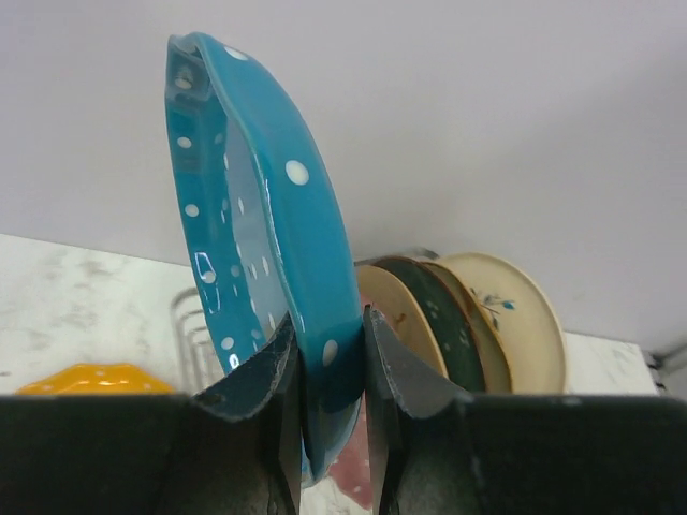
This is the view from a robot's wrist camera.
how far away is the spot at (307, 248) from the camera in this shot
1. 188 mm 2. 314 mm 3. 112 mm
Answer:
3
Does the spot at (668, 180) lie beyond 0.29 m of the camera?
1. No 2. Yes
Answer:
2
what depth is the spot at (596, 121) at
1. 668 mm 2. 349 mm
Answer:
2
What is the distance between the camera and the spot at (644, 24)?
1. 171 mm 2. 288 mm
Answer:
2
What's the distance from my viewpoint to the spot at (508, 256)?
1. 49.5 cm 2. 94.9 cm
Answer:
1
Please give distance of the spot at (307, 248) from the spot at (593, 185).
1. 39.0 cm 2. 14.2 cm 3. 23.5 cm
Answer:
1
